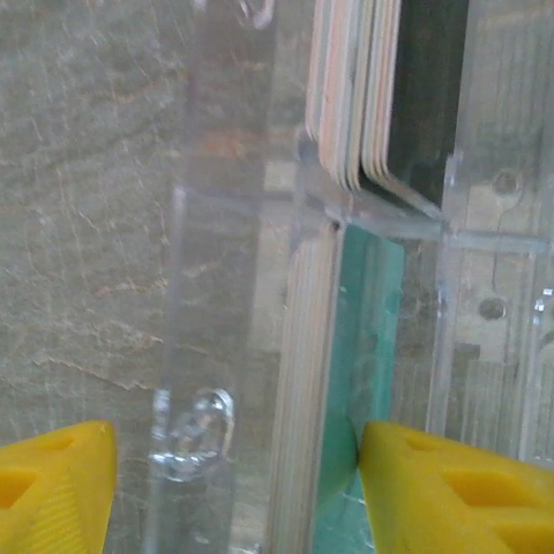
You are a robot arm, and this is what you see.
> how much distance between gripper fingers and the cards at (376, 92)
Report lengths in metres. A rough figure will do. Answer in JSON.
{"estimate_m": 0.07}
